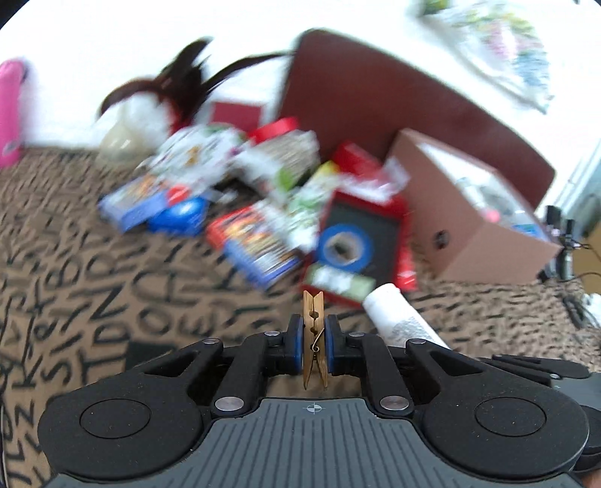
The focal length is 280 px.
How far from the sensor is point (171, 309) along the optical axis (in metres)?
0.218

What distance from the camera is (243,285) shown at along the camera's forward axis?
26.6 centimetres

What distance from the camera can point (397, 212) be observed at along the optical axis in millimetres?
347

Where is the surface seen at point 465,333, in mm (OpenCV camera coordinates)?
(195, 100, 307)

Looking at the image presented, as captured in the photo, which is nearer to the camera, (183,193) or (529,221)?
(183,193)

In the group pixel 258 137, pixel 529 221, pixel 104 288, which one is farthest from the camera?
pixel 529 221

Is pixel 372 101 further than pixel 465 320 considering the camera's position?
Yes

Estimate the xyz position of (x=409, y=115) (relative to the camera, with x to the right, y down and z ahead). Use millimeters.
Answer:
(183, -261, 455)

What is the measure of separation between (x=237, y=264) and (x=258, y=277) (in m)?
0.030

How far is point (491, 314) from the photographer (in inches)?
13.93

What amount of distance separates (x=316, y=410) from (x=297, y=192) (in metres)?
0.316

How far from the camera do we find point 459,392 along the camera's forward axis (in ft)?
0.195

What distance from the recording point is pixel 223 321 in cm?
23.0

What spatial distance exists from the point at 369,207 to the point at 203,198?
0.675ft

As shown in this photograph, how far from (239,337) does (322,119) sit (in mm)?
378

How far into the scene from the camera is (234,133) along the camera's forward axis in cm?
34.5

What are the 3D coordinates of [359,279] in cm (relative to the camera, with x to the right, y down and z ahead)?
(4.8, 2.4, 28.1)

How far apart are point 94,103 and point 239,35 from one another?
0.270 m

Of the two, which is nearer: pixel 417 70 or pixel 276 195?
pixel 276 195

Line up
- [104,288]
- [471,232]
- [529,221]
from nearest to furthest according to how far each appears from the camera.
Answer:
[104,288], [471,232], [529,221]

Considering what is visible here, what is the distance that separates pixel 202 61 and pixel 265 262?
0.302 metres

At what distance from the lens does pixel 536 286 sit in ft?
1.575

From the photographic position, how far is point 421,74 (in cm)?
40.0
